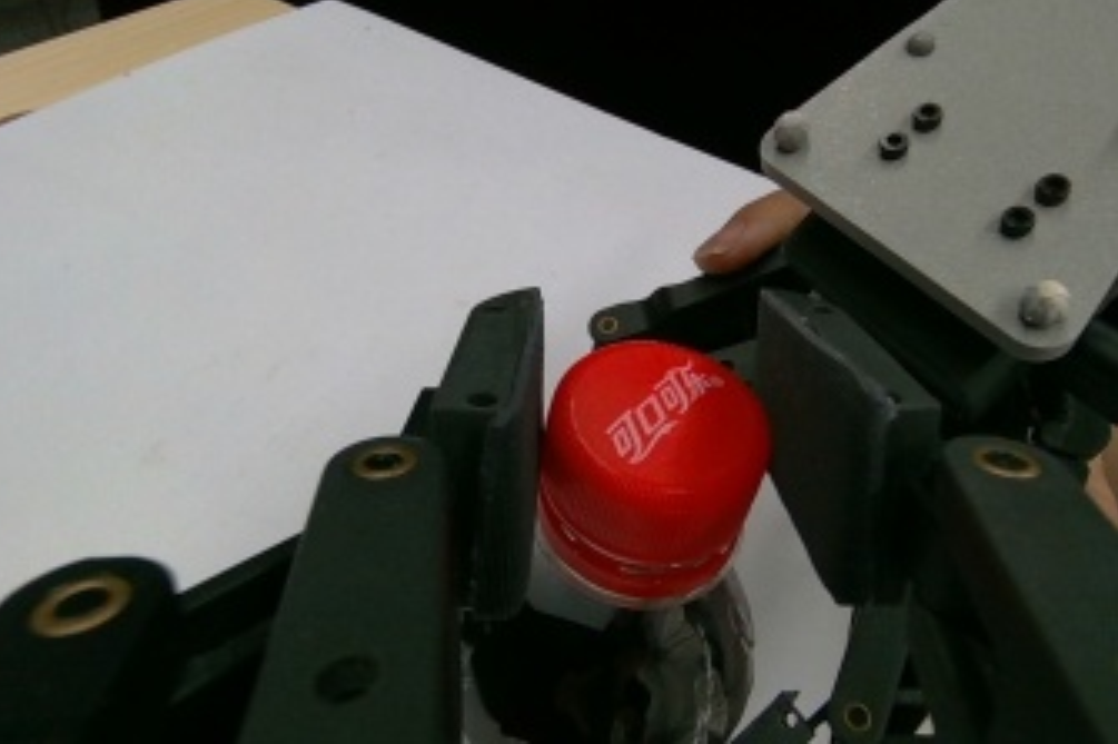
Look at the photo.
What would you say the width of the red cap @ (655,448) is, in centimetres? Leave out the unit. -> 2.8
